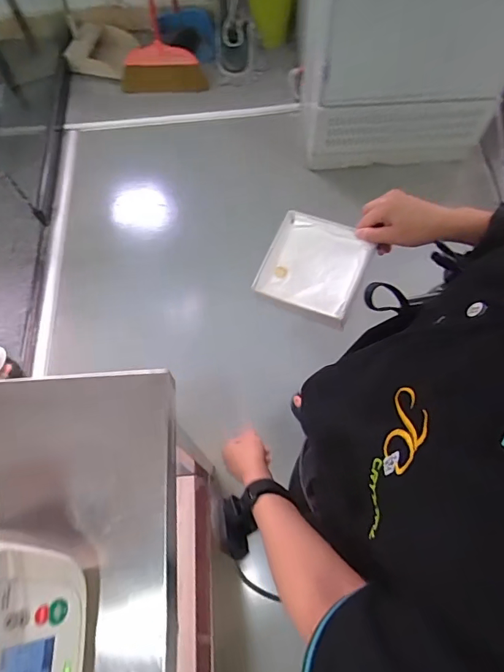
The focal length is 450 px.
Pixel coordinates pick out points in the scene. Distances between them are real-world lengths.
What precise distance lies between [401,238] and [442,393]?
20.1 centimetres

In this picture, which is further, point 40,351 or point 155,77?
point 155,77

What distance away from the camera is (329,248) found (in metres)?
0.60

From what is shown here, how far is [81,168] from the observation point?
1.79 m

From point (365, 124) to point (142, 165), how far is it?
896mm

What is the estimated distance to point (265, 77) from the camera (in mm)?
1792

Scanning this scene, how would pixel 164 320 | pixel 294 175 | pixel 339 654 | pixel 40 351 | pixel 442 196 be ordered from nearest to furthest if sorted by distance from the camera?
1. pixel 339 654
2. pixel 40 351
3. pixel 164 320
4. pixel 442 196
5. pixel 294 175

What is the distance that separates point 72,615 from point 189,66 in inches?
77.34

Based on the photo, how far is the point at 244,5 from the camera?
183.6 centimetres

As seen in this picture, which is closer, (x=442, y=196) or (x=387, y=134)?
(x=387, y=134)

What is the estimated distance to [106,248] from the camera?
1.74 m

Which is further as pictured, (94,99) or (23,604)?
(94,99)

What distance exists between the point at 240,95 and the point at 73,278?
98.3cm

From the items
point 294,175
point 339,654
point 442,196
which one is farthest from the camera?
point 294,175

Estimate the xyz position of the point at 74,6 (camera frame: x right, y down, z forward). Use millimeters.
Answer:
(-751, -1394, 1910)

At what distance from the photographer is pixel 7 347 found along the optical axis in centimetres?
149.2

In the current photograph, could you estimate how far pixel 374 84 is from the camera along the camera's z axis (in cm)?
140.6

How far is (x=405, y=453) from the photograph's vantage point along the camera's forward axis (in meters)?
0.22

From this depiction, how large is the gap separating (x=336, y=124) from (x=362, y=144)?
0.499ft

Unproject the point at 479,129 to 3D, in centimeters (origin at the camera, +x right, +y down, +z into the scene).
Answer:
(79.8, -72.5, 158.3)

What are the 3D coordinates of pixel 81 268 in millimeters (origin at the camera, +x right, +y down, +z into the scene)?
(-601, -236, 1588)

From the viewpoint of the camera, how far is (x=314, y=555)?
0.41m

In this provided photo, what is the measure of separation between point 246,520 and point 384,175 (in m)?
1.77
